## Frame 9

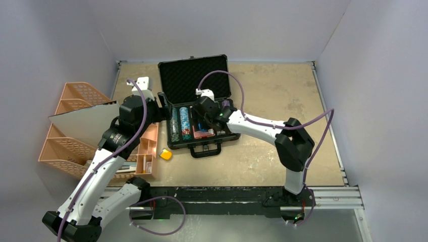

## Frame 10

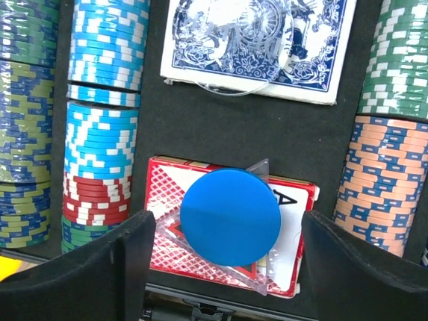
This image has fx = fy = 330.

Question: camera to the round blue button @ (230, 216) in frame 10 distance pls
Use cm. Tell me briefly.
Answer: About 15.7 centimetres from the camera.

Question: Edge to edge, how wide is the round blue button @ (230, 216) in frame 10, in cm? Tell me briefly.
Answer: About 5.0 centimetres, judging by the image.

